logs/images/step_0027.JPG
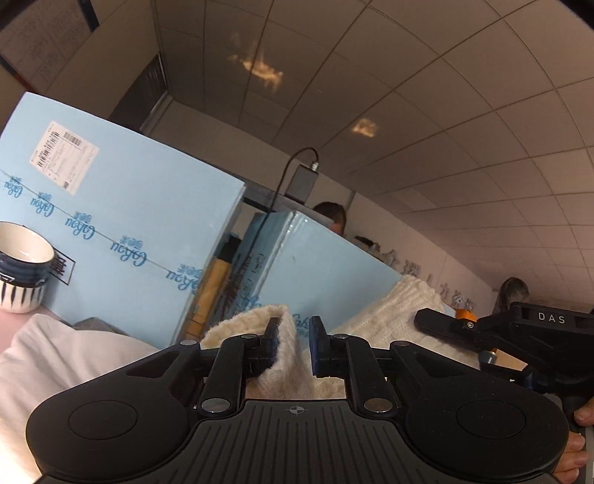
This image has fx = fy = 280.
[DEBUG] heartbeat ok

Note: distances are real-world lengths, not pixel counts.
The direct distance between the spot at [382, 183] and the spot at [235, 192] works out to 3.78 metres.
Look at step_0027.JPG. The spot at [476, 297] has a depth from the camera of 5.11 metres.
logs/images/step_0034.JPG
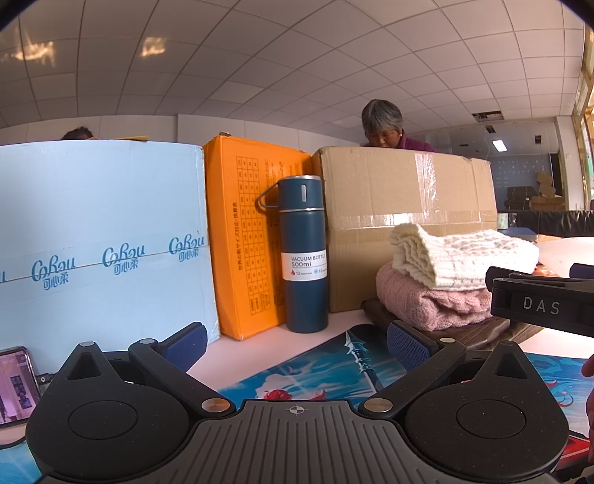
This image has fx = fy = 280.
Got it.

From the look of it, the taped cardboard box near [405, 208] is 0.47 metres from the camera.
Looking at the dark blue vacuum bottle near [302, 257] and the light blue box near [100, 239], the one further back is the dark blue vacuum bottle.
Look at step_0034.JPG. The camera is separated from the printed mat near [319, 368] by 0.29 metres.
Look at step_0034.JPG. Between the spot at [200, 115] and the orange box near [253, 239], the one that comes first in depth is the orange box near [253, 239].
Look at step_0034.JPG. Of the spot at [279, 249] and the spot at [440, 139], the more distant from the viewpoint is the spot at [440, 139].
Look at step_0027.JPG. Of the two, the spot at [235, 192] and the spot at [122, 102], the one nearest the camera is the spot at [235, 192].
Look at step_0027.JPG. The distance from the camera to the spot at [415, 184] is 3.34 metres.
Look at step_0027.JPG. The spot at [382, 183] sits 3.76 metres from the camera.
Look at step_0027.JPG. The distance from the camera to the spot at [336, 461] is 0.04 metres.
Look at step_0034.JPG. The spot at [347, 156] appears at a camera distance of 0.44 metres.
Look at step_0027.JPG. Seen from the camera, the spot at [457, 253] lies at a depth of 4.66 metres.
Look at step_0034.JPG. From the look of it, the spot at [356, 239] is 0.45 metres from the camera.
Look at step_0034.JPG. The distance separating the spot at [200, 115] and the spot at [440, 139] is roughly 4.75 metres.
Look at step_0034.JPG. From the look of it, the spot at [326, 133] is 5.15 metres from the camera.
